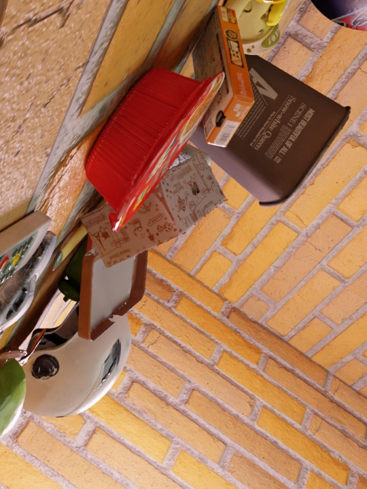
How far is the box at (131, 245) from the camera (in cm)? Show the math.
Endpoints: (213, 173), (78, 334)
Real size ≈ 29.1 cm
Size in pixels = √((213 - 78)² + (334 - 173)²) = 210 px
Focal length ≈ 620 px
Depth = focal length · real size / size in pixels = 620 · 29.1 / 210 = 85.9 cm
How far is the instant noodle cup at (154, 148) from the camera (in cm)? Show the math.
Endpoints: (221, 72), (113, 230)
Real size ≈ 19.5 cm
Size in pixels = √((221 - 113)² + (230 - 72)²) = 191 px
Depth = focal length · real size / size in pixels = 620 · 19.5 / 191 = 63.3 cm
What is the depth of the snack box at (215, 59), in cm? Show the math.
Endpoints: (213, 15), (232, 137)
Real size ≈ 14.0 cm
Size in pixels = √((232 - 213)² + (137 - 15)²) = 123 px
Depth = focal length · real size / size in pixels = 620 · 14.0 / 123 = 70.6 cm
